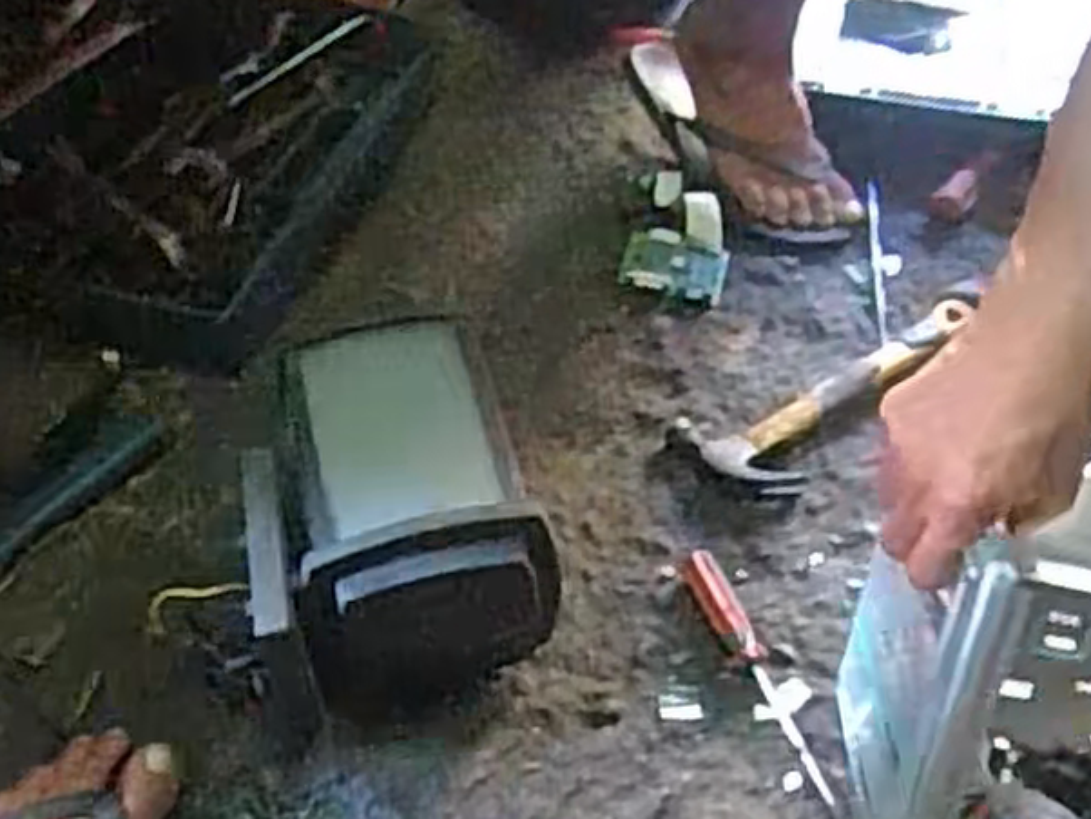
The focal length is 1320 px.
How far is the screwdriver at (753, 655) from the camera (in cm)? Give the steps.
Edge pixels: (689, 552), (839, 815)
Real size across the line of sight ≈ 19.1 cm
Size in the image = √((839 - 689)² + (815 - 552)²) = 303 px
Depth = focal length · real size / size in the image = 1320 · 19.1 / 303 = 83.2 cm
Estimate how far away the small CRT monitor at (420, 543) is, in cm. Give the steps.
Edge pixels: (422, 318), (420, 706)
Real size across the line of sight ≈ 24.5 cm
Size in the image = √((422 - 420)² + (706 - 318)²) = 388 px
Depth = focal length · real size / size in the image = 1320 · 24.5 / 388 = 83.4 cm
